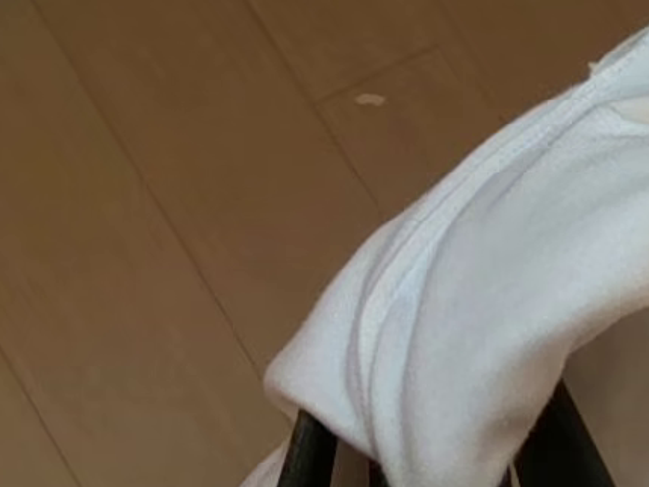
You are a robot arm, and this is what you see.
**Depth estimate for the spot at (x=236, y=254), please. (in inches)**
38.4

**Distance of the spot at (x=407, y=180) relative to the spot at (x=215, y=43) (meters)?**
0.245

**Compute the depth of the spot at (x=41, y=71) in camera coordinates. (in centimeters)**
99.7

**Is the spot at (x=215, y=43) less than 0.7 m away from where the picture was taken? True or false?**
false

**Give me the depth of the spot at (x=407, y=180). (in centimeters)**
104.3

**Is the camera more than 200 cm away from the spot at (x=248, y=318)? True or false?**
false

